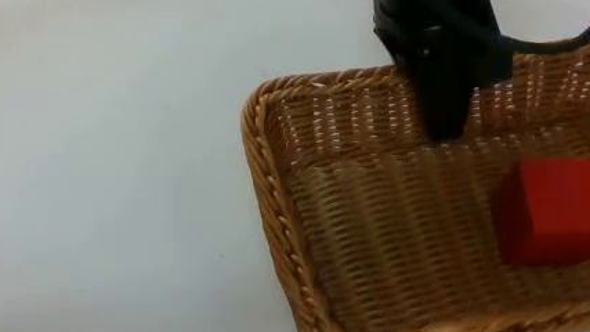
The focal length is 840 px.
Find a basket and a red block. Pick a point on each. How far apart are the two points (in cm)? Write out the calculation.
Basket: at (395, 281), depth ≈ 51.3 cm
Red block: at (549, 205), depth ≈ 48.4 cm
Gap across the image ≈ 9.4 cm
Depth gap = 51.3 − 48.4 = 2.9 cm
Straight-line distance = √(gap across the image² + depth gap²) = √(9.4² + 2.9²) = 9.8 cm
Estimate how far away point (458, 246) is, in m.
0.53
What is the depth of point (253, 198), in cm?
54.8
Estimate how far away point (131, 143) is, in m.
0.56
